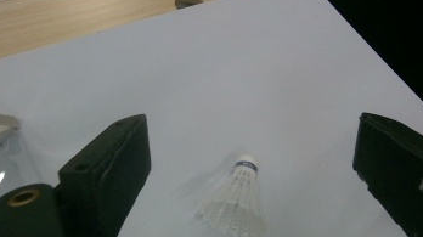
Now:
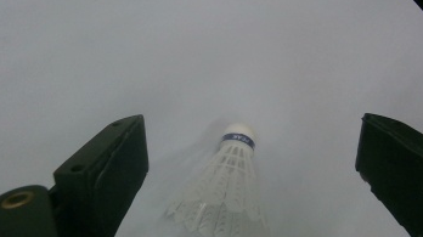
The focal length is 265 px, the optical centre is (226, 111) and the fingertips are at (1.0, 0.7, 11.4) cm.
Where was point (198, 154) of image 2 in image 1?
[219, 176]
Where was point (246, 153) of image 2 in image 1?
[251, 175]
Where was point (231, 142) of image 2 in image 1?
[242, 167]
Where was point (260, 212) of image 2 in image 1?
[260, 211]
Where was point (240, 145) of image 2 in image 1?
[247, 169]
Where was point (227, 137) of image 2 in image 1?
[239, 164]
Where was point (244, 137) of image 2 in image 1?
[250, 164]
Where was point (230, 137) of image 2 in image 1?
[240, 164]
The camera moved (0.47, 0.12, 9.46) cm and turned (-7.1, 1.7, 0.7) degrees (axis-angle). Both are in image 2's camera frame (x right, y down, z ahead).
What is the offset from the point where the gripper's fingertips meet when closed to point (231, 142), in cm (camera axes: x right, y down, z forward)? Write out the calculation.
In image 1: (242, 167)
Lens distortion: small
Without the rotation = (242, 167) rotated by (7.1, -1.7, -0.7) degrees = (234, 133)
Parallax in y = 133 - 142 = -9 px, too small to triangulate
Depth ≈ 18.8 cm
Right of the camera = (x - centre x) * depth / focal length = (231 - 226) * 18.8 / 265 = 0.4 cm
Down from the camera = (y - centre y) * depth / focal length = (142 - 111) * 18.8 / 265 = 2.2 cm
Offset = (right, down, depth) - fingertips = (0.4, 2.2, 18.8) - (1.0, 0.7, 11.4) = (-0.6, 1.5, 7.4) cm
Is that point where the fingertips would close? no
